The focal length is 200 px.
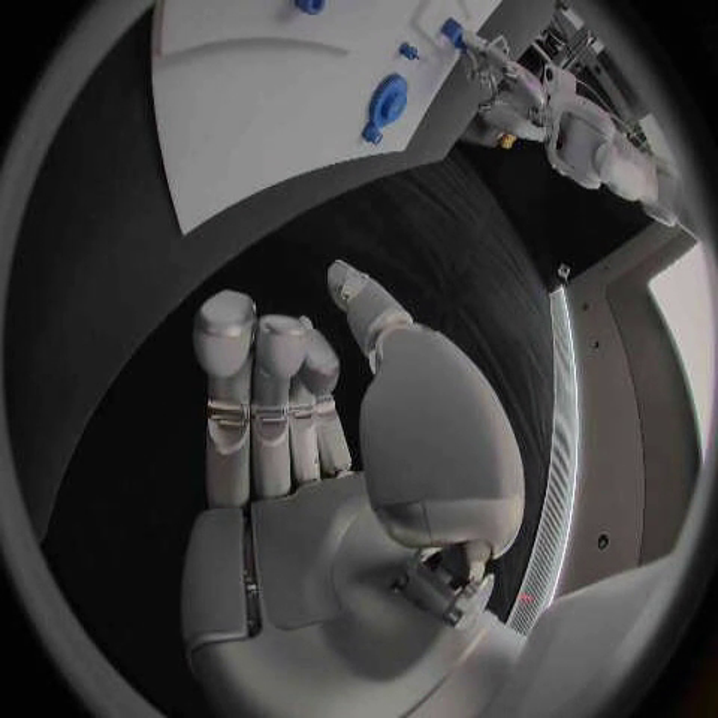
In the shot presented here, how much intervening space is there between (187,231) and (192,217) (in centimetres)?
1.0

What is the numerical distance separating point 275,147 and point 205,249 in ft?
0.34

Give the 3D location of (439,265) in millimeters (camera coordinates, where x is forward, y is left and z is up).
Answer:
(1005, -476, 412)

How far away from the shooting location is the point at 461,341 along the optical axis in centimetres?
95.0

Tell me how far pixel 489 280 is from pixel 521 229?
149.1cm

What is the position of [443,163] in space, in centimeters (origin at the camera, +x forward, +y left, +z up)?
(135.1, -80.0, 137.7)

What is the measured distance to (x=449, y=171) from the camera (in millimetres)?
1377

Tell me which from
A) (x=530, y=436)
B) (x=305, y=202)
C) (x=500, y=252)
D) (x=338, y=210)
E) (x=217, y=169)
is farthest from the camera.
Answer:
(x=500, y=252)

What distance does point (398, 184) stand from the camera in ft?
3.38

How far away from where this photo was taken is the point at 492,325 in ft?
3.63

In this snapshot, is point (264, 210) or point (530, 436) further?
point (530, 436)

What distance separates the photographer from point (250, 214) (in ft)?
0.58

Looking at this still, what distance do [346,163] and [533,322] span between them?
2077 mm

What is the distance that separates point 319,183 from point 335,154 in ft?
0.14

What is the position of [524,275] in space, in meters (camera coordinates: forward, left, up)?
(1.546, -1.748, 0.677)

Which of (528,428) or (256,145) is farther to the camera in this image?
(528,428)

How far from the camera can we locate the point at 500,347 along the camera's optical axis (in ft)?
3.60

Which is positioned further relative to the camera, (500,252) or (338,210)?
(500,252)

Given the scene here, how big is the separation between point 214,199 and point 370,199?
3.243 ft

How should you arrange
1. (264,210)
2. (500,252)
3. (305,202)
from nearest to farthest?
(264,210) → (305,202) → (500,252)

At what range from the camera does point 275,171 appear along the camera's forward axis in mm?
152

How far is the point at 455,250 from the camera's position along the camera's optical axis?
3.611ft

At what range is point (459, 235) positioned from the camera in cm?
116.6
